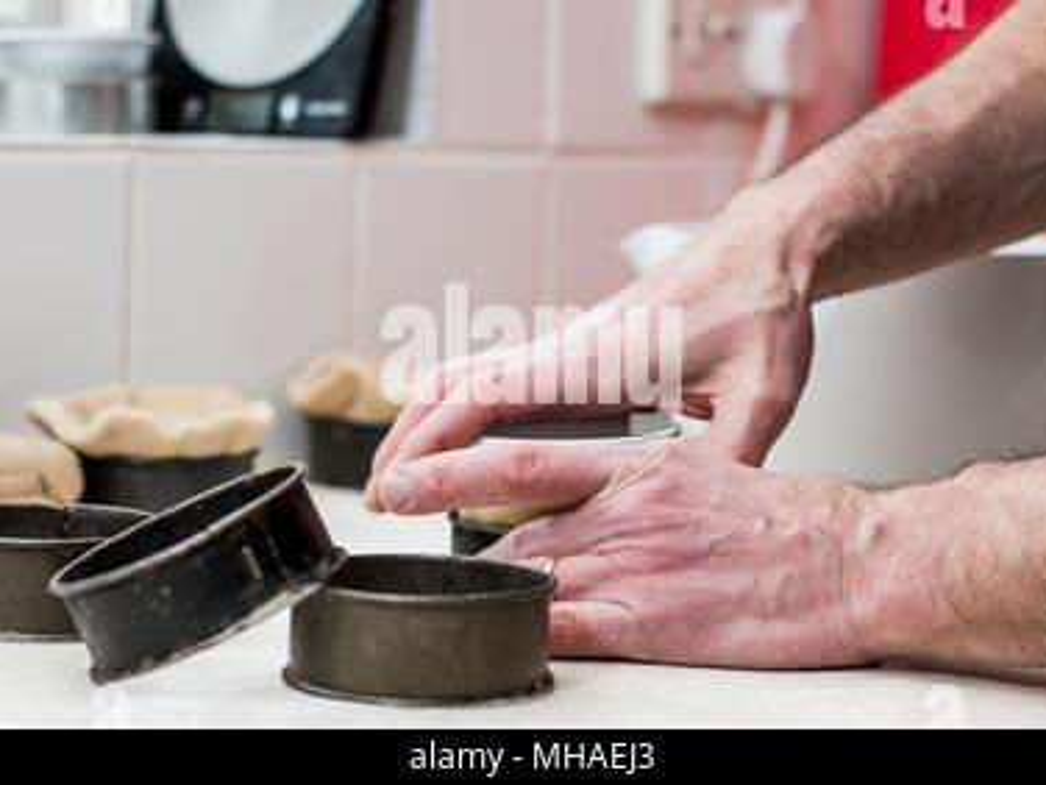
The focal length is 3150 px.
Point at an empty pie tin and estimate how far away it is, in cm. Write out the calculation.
Location: (198, 574)
Edge pixels: (79, 630), (318, 516)
Span in pixels = √((318 - 79)² + (630 - 516)²) = 265 px
Physical span ≈ 9.0 cm
Depth = focal length · physical span / span in pixels = 3150 · 9.0 / 265 = 107.0 cm
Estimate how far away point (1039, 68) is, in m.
1.328
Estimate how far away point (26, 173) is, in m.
1.497
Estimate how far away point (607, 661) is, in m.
1.164
